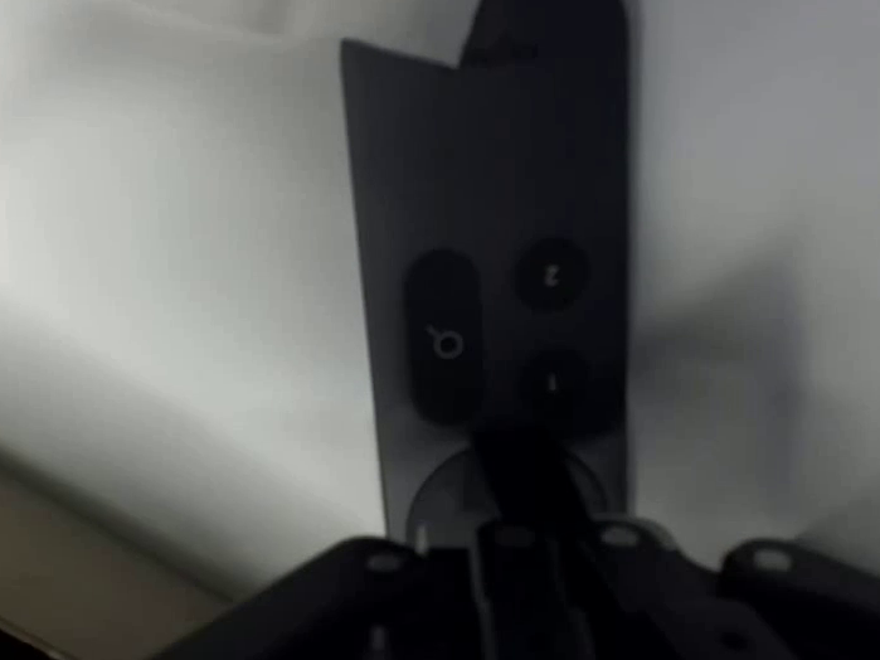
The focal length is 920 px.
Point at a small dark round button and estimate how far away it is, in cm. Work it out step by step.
Pixel: (554, 268)
Opposite edges: (524, 302), (578, 248)
Apparent size = √((578 - 524)² + (302 - 248)²) = 76 px
Real size ≈ 1.3 cm
Depth = focal length · real size / apparent size = 920 · 1.3 / 76 = 15.7 cm
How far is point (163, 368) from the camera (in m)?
0.169
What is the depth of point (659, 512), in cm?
18.3
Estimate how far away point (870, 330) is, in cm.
17.0
